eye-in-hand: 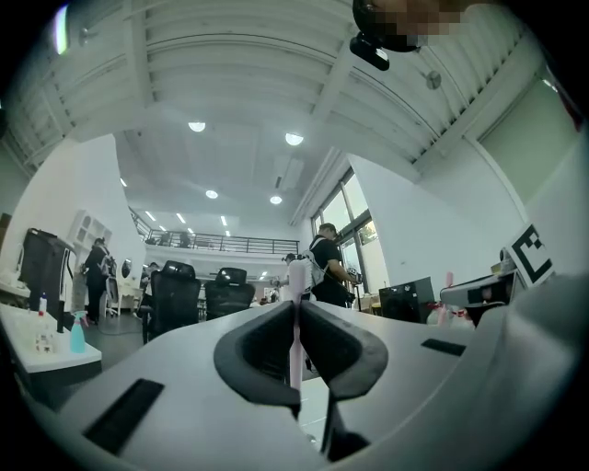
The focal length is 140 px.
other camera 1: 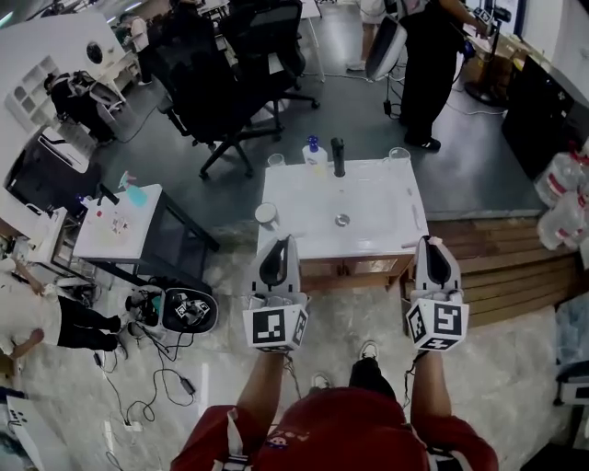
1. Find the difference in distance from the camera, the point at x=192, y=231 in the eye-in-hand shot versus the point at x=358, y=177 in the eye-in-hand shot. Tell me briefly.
My estimate is 2.72 metres.
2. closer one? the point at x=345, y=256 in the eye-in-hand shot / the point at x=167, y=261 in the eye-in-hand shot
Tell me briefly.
That would be the point at x=167, y=261 in the eye-in-hand shot.
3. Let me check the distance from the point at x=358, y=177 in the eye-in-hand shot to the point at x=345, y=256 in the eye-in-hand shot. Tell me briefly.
It's about 2.37 metres.
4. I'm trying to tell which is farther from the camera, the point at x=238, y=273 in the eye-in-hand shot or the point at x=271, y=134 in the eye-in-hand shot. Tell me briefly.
The point at x=271, y=134 in the eye-in-hand shot.
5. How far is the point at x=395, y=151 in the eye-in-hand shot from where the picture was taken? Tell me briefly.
It's roughly 1.66 metres from the lens.
